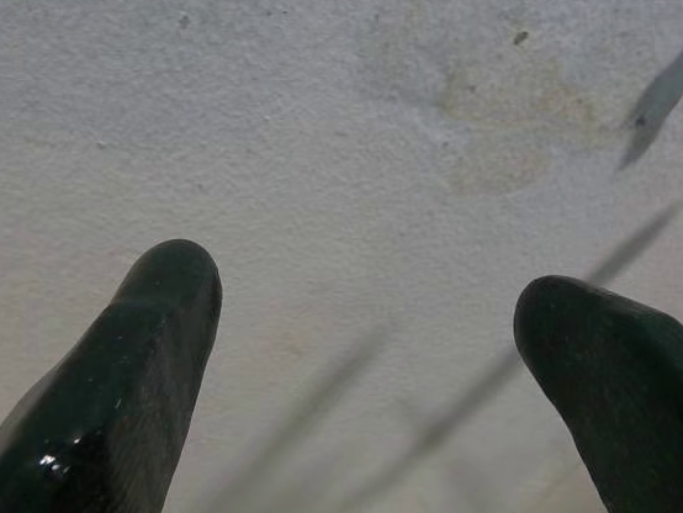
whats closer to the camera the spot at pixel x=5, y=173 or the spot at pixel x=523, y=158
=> spot at pixel x=5, y=173
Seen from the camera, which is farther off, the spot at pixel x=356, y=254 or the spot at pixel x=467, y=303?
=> spot at pixel x=467, y=303
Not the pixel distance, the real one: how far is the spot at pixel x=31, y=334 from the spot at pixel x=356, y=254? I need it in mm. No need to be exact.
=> 119
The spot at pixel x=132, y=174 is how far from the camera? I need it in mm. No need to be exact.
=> 142
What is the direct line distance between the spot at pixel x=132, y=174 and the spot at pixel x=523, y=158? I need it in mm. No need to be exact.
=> 125
